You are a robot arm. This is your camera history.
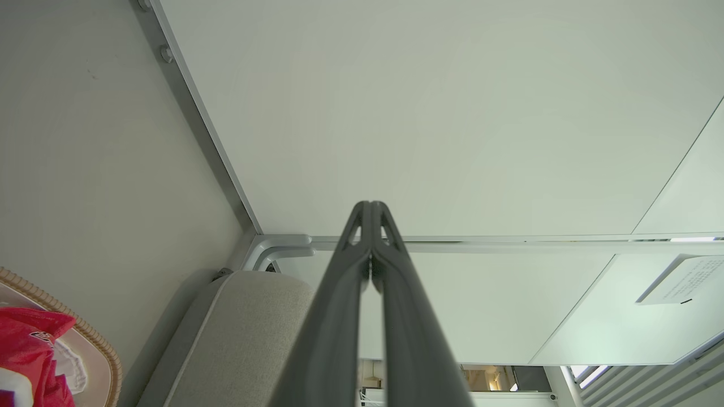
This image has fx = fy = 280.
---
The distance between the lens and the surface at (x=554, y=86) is 584 millimeters.
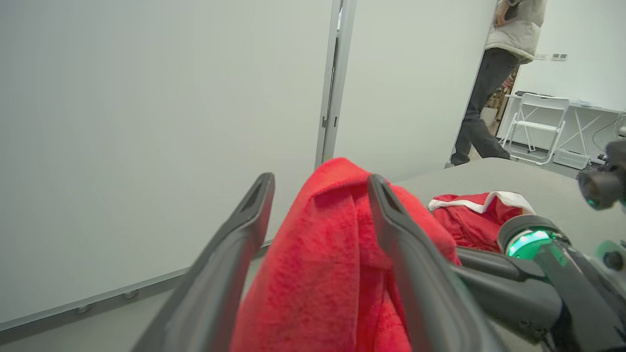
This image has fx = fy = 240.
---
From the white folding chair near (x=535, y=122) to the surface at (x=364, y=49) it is 3258 millimeters.
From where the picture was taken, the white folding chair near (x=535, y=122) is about 2797 millimeters away.
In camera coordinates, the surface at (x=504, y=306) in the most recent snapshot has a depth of 119 millimeters.
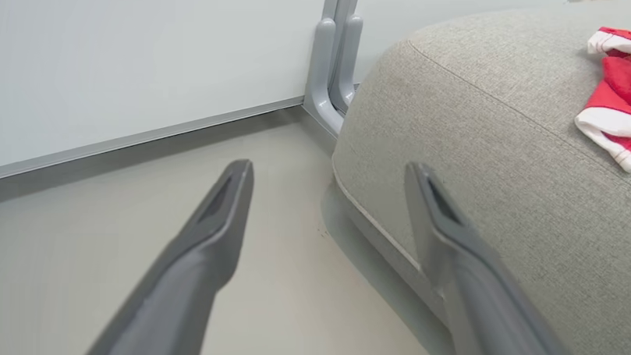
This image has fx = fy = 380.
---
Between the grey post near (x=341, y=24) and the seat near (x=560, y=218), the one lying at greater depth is the grey post.
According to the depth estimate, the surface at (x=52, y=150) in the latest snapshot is 572 millimeters from the camera.
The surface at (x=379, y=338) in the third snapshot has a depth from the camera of 538 millimeters.
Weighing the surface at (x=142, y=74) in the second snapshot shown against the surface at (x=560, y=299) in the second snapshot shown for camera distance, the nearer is the surface at (x=560, y=299) in the second snapshot shown.
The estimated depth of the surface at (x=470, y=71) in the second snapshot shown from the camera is 1175 millimeters.
